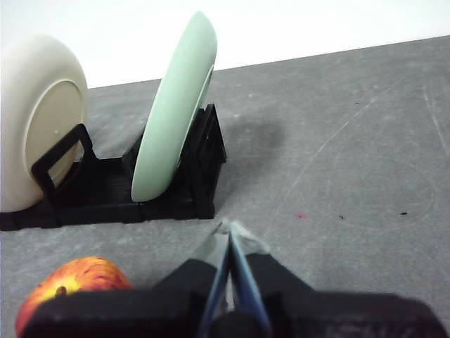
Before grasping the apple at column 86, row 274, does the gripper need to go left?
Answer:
yes
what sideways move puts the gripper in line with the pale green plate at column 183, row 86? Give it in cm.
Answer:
3.6 cm left
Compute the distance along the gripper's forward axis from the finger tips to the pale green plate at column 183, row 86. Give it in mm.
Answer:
about 137 mm
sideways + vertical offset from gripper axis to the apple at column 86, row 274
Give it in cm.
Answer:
9.2 cm left, then 6.4 cm down
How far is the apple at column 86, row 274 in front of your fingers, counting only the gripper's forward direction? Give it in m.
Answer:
about 0.050 m
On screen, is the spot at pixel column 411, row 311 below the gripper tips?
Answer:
yes
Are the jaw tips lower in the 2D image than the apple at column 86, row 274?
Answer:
no
